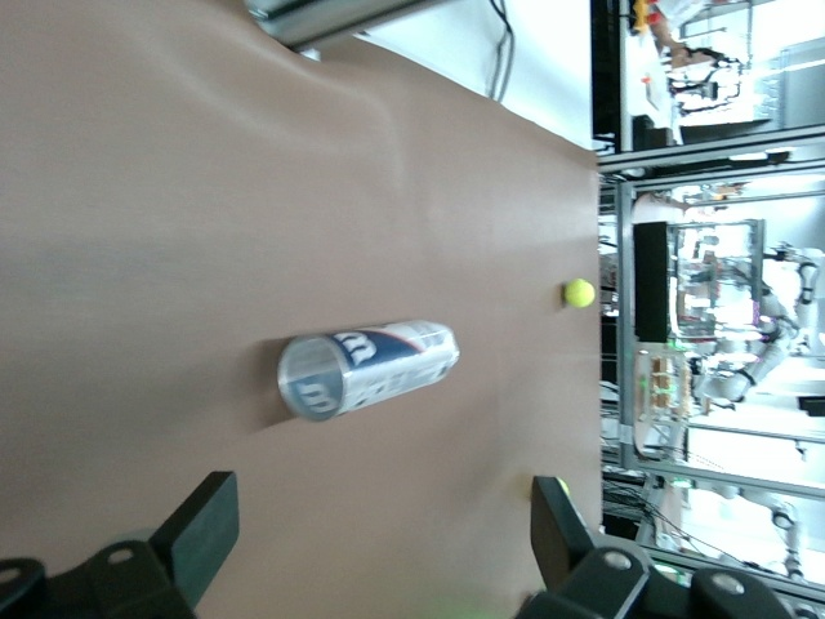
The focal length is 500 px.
1. how far is the can off the gripper centerline, left or right?
[A] left 2 inches
[B] right 2 inches
A
2. How much approach distance remains between the fingertips and the can?
[A] 5 inches
[B] 21 inches
[C] 46 inches
[D] 10 inches
D
